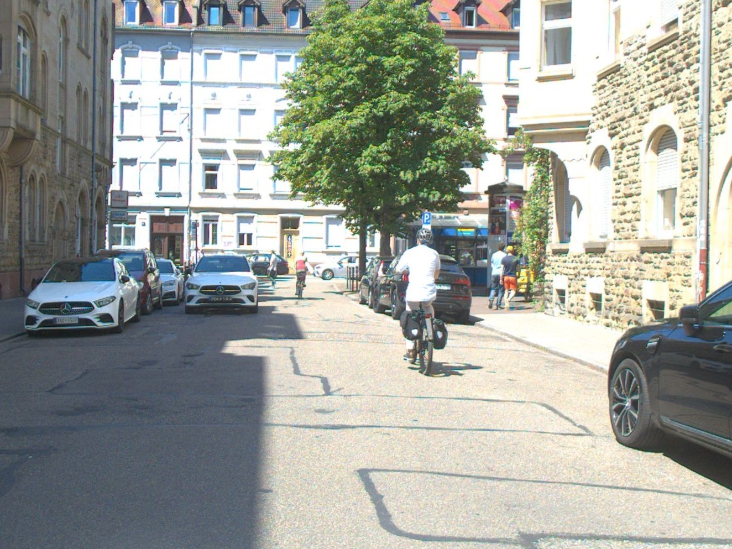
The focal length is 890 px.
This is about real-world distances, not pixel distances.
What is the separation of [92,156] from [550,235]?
69.2 ft

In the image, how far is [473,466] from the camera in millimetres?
6529

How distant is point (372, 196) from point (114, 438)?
83.9 feet

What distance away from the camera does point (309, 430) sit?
772 cm

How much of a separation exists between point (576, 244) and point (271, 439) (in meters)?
16.0

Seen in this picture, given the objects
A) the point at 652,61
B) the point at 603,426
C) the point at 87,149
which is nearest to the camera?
the point at 603,426

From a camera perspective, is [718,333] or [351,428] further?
[351,428]

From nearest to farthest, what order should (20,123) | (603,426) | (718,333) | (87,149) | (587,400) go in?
(718,333) → (603,426) → (587,400) → (20,123) → (87,149)

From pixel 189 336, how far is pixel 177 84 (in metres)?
46.4

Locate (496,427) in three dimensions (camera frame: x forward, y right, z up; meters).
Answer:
(8.05, 1.15, -1.29)

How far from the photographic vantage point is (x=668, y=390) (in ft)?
23.7

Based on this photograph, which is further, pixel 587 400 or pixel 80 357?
pixel 80 357

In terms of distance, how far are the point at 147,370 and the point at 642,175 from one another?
11.2 m

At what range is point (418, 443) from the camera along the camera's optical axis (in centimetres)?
718

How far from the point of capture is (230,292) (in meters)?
21.6

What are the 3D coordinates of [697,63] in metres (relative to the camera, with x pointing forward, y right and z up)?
(15.94, 5.78, 3.53)

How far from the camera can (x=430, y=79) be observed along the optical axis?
32.2 m

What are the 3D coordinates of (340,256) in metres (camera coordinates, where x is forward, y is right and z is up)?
(60.70, -1.72, 1.18)

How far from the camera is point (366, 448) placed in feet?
22.8

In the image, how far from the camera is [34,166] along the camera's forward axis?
27913 mm

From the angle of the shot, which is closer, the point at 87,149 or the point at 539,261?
the point at 539,261

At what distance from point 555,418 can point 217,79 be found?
178ft

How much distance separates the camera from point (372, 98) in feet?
103
